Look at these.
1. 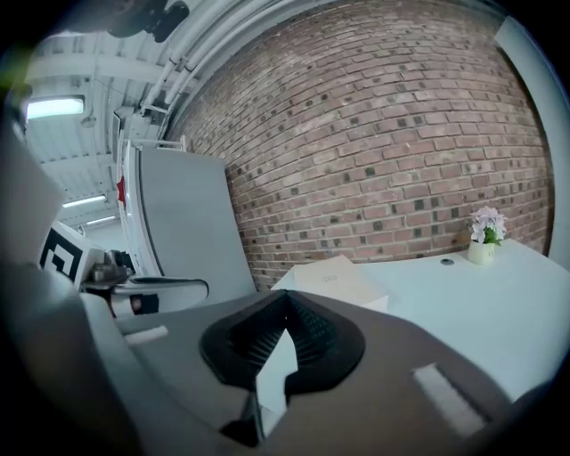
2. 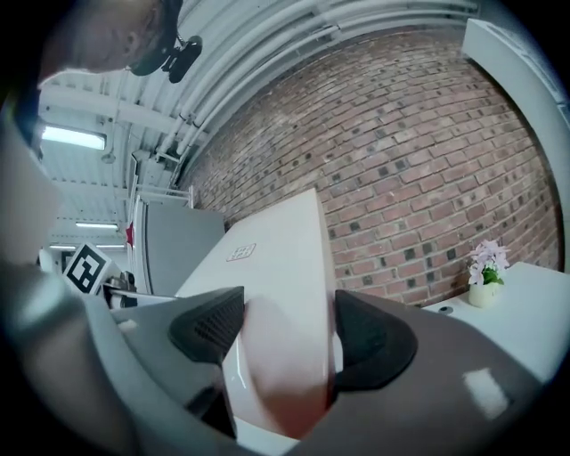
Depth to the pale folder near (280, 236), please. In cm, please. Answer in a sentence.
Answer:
The depth is 13.4cm.
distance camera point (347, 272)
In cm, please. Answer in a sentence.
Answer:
It's roughly 53.2cm from the lens.
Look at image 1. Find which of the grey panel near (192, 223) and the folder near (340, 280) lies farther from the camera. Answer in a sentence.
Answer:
It would be the grey panel.
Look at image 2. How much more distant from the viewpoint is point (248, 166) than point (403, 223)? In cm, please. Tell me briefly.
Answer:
Something like 45.7cm.
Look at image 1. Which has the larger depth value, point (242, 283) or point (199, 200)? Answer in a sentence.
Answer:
I think point (242, 283).
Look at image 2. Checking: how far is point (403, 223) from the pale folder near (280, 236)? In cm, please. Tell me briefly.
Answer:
54.4cm
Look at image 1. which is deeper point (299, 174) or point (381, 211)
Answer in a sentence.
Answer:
Point (299, 174) is the more distant one.
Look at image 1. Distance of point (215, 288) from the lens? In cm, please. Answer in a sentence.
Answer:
The camera is 63.4cm from point (215, 288).
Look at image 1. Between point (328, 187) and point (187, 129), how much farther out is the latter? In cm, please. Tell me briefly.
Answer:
47.7cm more distance.
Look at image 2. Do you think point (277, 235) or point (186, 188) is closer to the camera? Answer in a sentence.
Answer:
Point (277, 235) sits closer.
